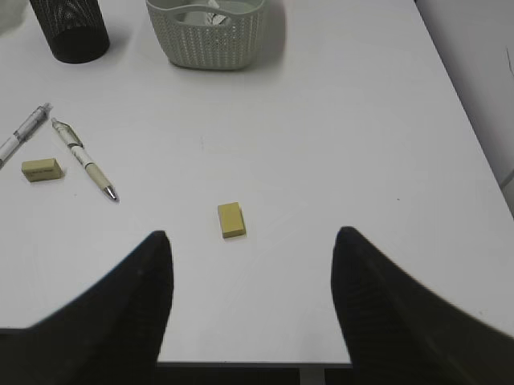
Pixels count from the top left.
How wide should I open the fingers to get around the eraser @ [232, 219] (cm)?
About 2 centimetres.

